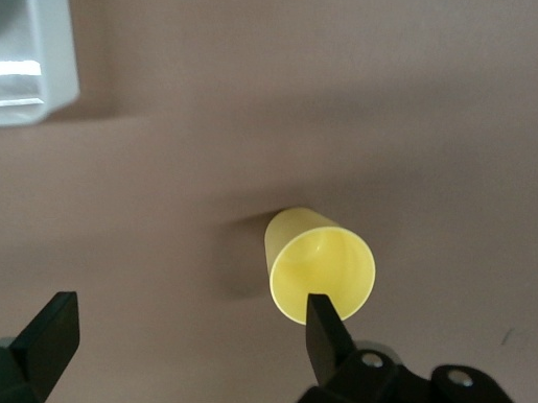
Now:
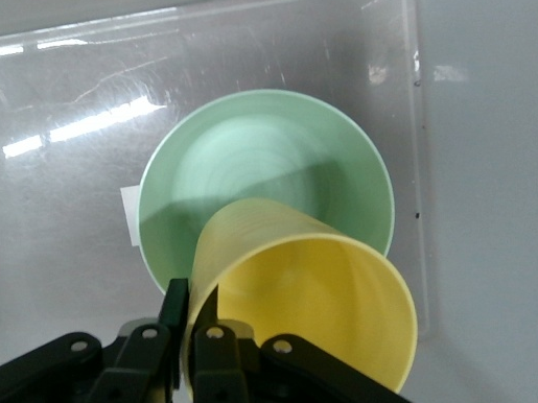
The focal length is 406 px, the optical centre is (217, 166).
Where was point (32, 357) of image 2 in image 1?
on the gripper
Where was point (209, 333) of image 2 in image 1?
on the gripper
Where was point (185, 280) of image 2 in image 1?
on the gripper
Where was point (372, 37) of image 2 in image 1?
out of view
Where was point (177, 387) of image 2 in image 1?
on the gripper
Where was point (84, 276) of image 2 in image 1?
out of view
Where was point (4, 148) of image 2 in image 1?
out of view
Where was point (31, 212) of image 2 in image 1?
out of view
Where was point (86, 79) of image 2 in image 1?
out of view
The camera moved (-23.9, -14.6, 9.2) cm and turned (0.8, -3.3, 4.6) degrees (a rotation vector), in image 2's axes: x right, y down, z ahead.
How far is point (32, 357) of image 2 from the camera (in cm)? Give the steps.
Same point in image 1: it moves with the camera, so can't triangulate
Depth by eye ≈ 10.5 cm
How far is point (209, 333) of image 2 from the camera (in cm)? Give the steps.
Same point in image 1: it moves with the camera, so can't triangulate
Depth by eye ≈ 11.8 cm
